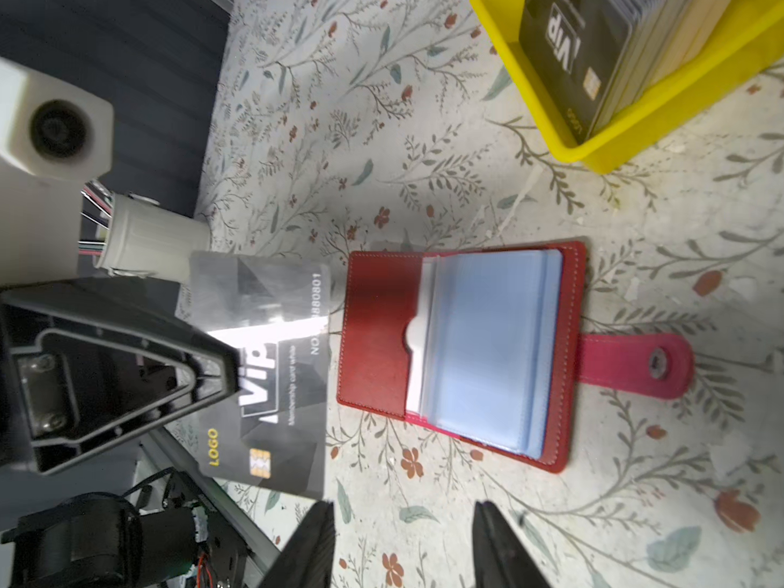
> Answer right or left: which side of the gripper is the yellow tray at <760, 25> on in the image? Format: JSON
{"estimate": "right"}
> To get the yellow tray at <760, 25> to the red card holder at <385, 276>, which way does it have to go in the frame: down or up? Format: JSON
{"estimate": "down"}
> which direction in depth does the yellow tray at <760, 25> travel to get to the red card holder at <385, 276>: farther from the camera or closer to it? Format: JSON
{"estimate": "farther"}
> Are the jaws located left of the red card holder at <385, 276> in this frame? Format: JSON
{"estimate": false}
